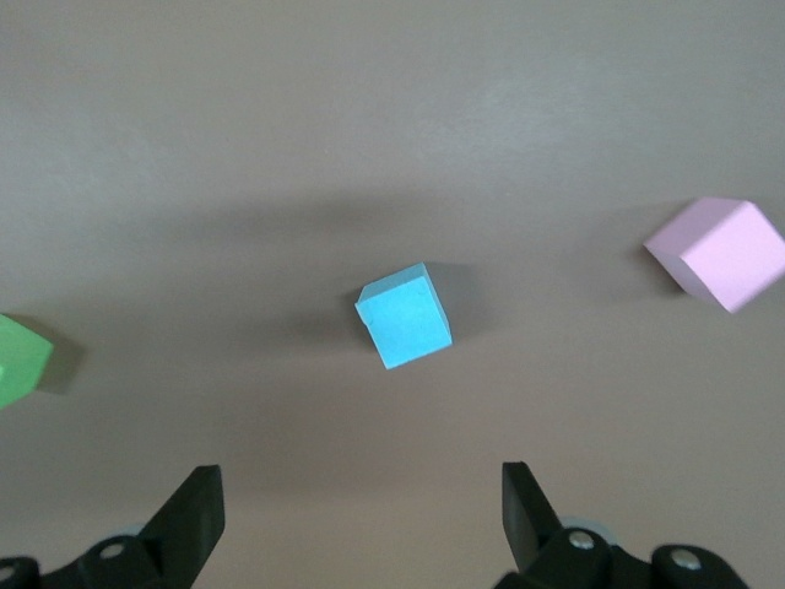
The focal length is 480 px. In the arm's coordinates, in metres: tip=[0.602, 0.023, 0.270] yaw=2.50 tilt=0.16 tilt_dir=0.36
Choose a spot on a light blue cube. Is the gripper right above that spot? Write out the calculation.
Light blue cube: pixel (405, 317)
Going straight down, the gripper lands at: (403, 303)
Offset right in the picture ≈ 0.001 m
Offset up in the picture ≈ -0.012 m
Picture right, in the arm's axes = (cos(yaw), sin(yaw)) = (cos(2.50), sin(2.50)) = (-0.801, 0.598)
Picture up, in the arm's axes = (-sin(yaw), cos(yaw)) = (-0.598, -0.801)
Move = offset right · picture right + offset up · picture up = 0.001 · (-0.801, 0.598) + (-0.012) · (-0.598, -0.801) = (0.006, 0.010) m
Goal = tip + move = (0.602, 0.023) + (0.006, 0.010) = (0.608, 0.033) m
Length of the move = √(0.006² + 0.010²) = 0.012 m
Lined up (within 0.02 m)? 0.012 < 0.02, so yes
